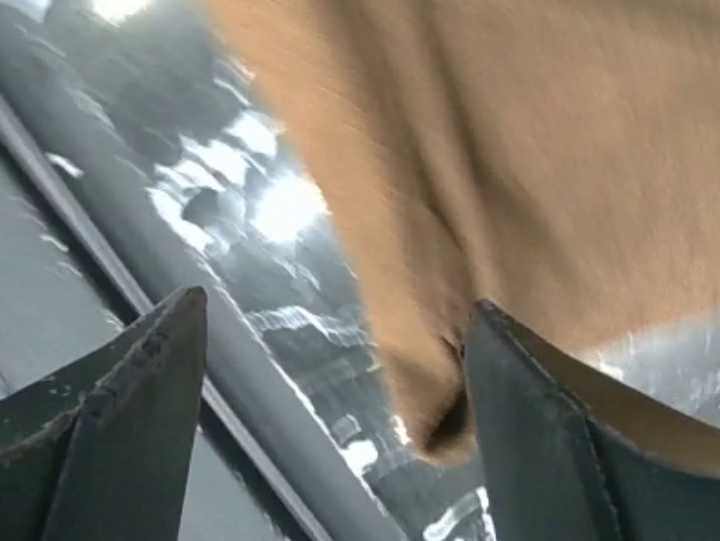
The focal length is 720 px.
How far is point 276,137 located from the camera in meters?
0.219

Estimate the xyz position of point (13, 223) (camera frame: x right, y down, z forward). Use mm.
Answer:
(-125, -17, 252)

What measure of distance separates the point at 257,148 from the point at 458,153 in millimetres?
68

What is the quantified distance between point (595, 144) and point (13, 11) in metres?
0.184

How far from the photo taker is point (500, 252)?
200 mm

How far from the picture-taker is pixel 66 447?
77mm

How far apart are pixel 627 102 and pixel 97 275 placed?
7.30 inches

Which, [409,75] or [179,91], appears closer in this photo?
[409,75]

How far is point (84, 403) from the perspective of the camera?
0.295 feet

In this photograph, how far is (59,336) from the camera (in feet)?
0.874

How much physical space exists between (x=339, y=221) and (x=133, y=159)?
0.262 feet

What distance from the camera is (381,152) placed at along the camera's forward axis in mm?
182

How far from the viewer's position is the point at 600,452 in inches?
2.97

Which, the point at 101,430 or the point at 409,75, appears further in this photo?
the point at 409,75

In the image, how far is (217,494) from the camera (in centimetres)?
28.1

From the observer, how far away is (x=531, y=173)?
19.2cm

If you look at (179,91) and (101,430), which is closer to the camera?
(101,430)

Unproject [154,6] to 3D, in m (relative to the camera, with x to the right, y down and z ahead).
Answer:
(-0.063, -0.081, 0.210)

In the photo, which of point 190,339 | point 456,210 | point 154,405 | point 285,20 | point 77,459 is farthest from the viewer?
point 456,210

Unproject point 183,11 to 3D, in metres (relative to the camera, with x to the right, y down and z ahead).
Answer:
(-0.054, -0.078, 0.209)

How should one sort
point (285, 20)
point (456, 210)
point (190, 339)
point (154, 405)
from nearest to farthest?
point (154, 405)
point (190, 339)
point (285, 20)
point (456, 210)

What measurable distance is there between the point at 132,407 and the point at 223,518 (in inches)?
8.02
